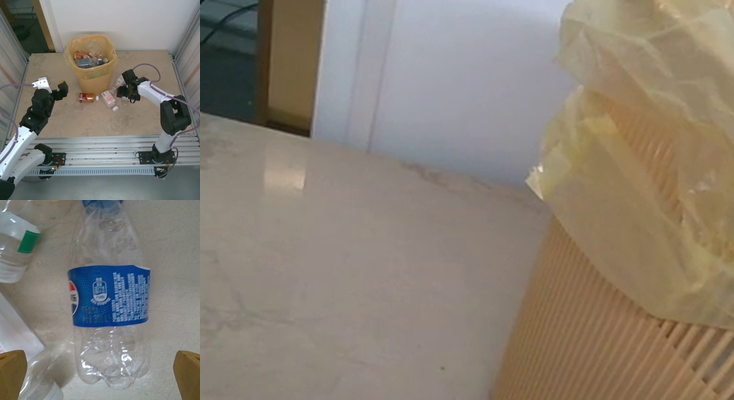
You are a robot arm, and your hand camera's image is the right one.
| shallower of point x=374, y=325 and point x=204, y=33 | point x=374, y=325 |
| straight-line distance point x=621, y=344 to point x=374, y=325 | 9.8 in |
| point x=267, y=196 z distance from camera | 22.0 in |
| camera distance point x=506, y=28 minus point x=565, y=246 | 11.3 in |
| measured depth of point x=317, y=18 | 24.1 in |
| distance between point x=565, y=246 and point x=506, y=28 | 13.5 in |
